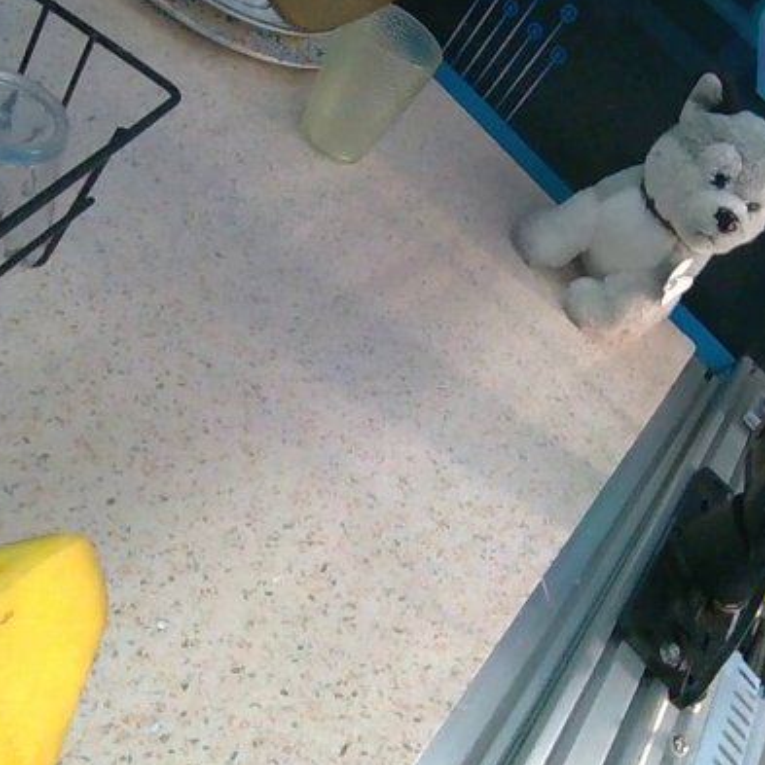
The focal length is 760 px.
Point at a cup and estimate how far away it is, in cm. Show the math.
Position in the image: (382, 61)
Edge pixels: (313, 142), (413, 18)
Size in pixels = sqrt((413 - 313)**2 + (142 - 18)**2) = 159 px
True size ~ 12.4 cm
Depth = focal length * true size / size in pixels = 760 * 12.4 / 159 = 59.3 cm
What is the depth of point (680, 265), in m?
0.617
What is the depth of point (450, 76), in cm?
85.2
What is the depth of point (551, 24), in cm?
79.6
